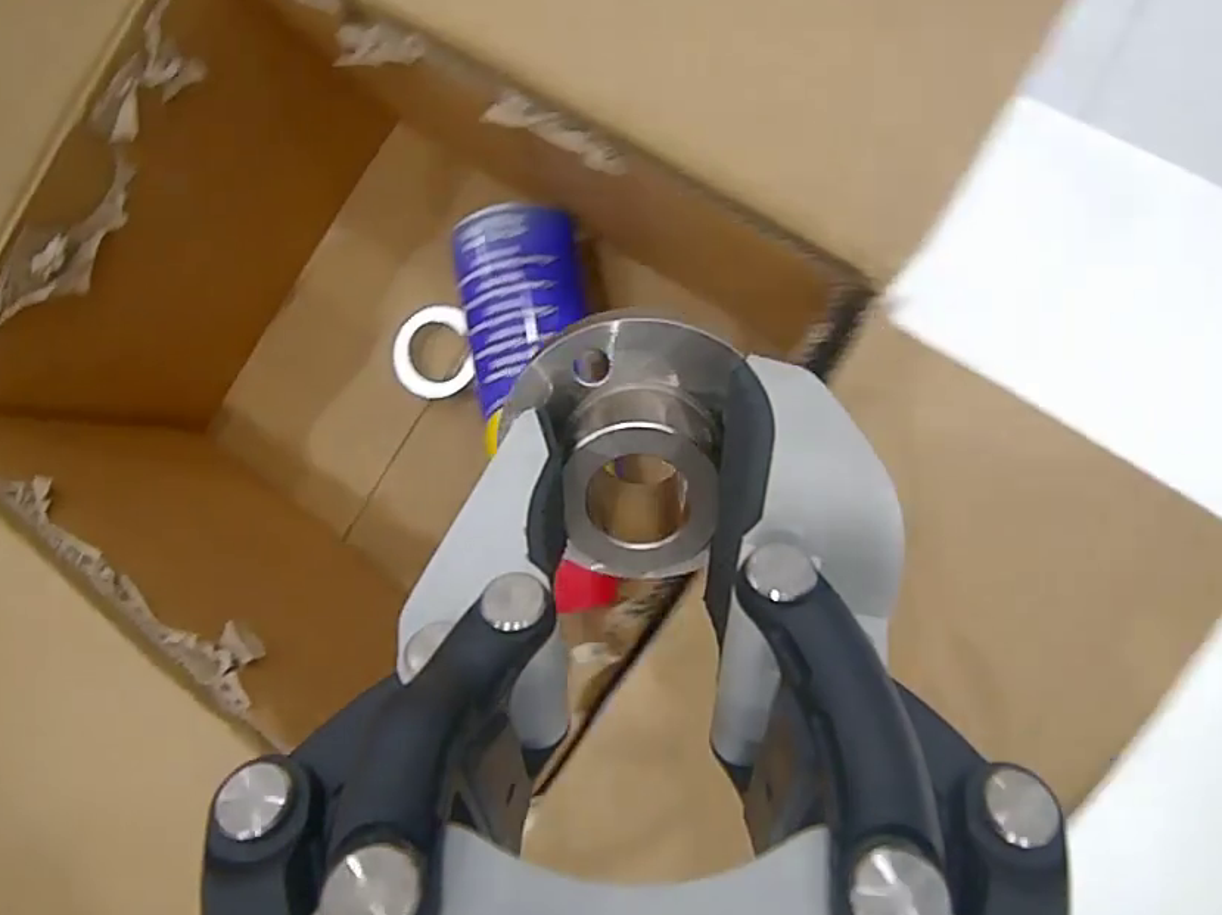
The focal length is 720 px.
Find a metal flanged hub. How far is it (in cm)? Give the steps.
Pixel: (630, 385)
Edges: (593, 568), (634, 313)
Apparent size = √((634 - 593)² + (568 - 313)²) = 258 px
Real size ≈ 4.3 cm
Depth = focal length · real size / apparent size = 720 · 4.3 / 258 = 12.0 cm
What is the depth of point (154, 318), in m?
0.351
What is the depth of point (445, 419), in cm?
40.0
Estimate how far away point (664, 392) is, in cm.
11.5
